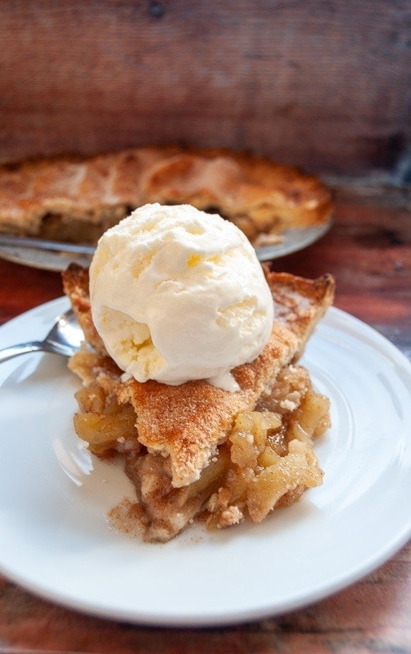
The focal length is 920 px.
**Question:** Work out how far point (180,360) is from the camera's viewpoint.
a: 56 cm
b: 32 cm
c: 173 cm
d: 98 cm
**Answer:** b: 32 cm

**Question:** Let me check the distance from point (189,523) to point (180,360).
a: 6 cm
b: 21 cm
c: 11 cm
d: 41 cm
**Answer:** a: 6 cm

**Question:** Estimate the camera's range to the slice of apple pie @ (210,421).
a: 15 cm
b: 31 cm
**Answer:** b: 31 cm

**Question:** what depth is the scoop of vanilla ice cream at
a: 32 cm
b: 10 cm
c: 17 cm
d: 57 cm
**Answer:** a: 32 cm

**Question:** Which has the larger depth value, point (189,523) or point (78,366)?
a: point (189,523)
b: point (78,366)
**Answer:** b: point (78,366)

